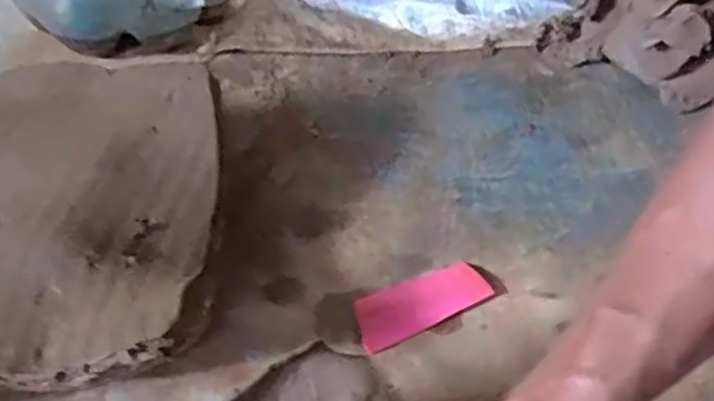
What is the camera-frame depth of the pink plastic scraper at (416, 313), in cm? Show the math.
Opposite edges: (360, 337), (487, 278)
True size across the line of sight ~ 11.0 cm
Apparent size = sqrt((487 - 360)**2 + (337 - 278)**2) = 140 px
Focal length ~ 740 px
Distance from the camera = focal length * true size / apparent size = 740 * 11.0 / 140 = 58.1 cm
